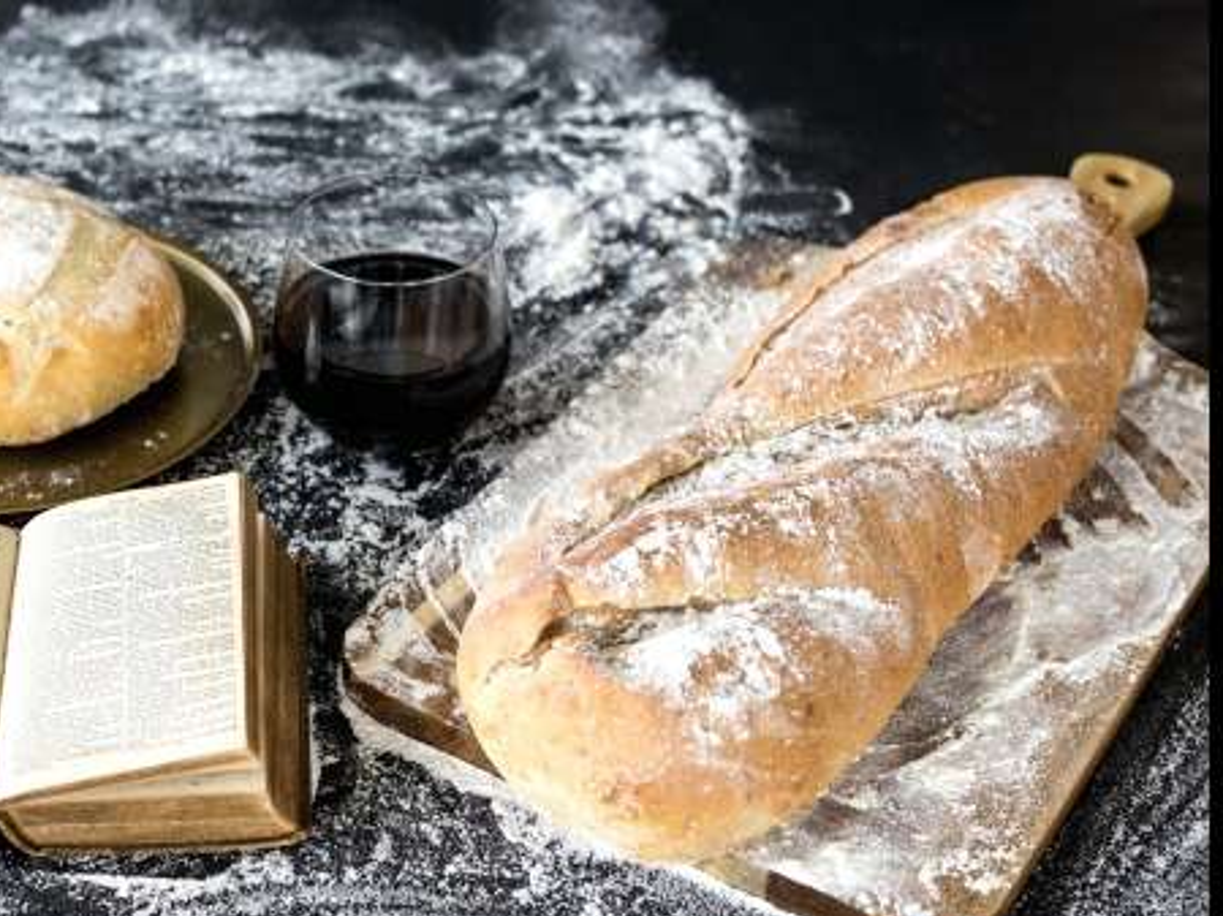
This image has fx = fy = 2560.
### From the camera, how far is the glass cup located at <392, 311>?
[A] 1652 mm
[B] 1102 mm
[B]

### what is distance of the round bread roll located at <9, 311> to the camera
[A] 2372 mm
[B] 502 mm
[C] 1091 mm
[C]

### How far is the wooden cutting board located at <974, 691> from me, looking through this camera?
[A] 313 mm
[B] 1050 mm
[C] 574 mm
[B]

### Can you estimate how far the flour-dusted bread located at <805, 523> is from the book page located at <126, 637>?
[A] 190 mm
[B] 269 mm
[B]

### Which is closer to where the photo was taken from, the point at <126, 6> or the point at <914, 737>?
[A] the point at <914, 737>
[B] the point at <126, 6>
[A]

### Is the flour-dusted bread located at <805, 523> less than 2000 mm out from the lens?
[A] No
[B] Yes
[B]

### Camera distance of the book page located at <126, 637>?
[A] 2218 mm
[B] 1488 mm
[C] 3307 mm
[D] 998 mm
[D]

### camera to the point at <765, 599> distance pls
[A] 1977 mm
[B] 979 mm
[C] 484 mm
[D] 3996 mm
[B]

